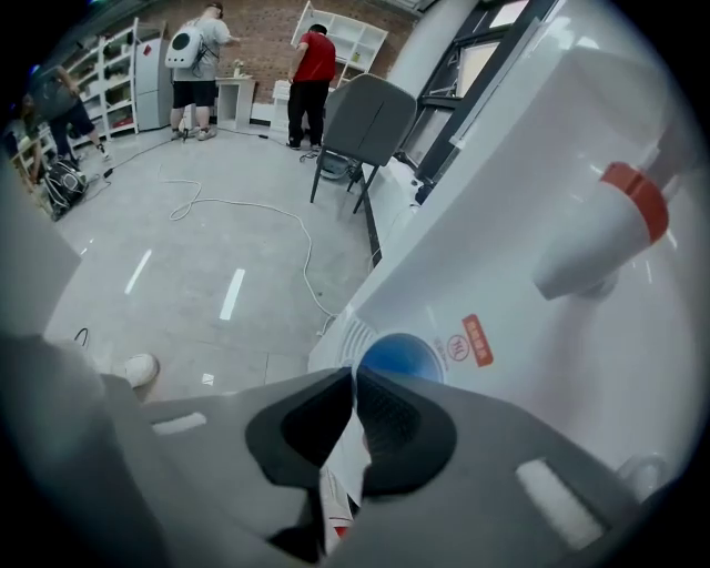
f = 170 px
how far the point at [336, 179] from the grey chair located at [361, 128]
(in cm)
My estimate is 83.8 cm.
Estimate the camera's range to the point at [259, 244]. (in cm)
74.9 cm or so.
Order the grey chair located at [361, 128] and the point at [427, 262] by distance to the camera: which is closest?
The point at [427, 262] sits closer.
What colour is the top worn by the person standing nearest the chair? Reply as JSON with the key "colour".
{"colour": "red"}
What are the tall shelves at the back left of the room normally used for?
They are used for storing or displaying things.
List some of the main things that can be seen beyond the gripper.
People, a chair, shelves, a white cable, a brick wall
